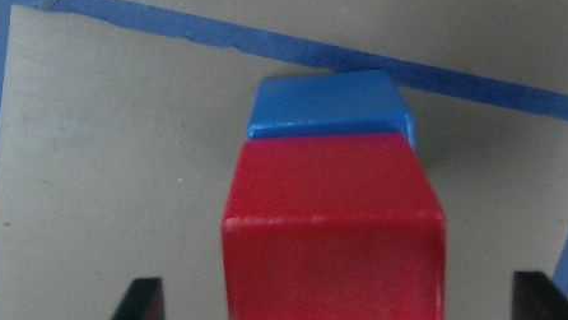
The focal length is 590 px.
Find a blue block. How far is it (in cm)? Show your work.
Location: (345, 102)
Edges: (255, 101), (409, 109)
Size in pixels = sqrt((409 - 255)^2 + (109 - 101)^2) = 154 px
True size: about 5.1 cm
Distance = focal length * true size / size in pixels = 590 * 5.1 / 154 = 19.5 cm
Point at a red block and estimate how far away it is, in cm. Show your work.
Location: (334, 223)
Edges: (224, 258), (443, 258)
Size in pixels = 443 - 224 = 219 px
True size: about 4.9 cm
Distance = focal length * true size / size in pixels = 590 * 4.9 / 219 = 13.2 cm
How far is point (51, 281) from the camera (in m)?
0.246
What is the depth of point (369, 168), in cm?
15.4
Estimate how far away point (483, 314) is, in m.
0.249
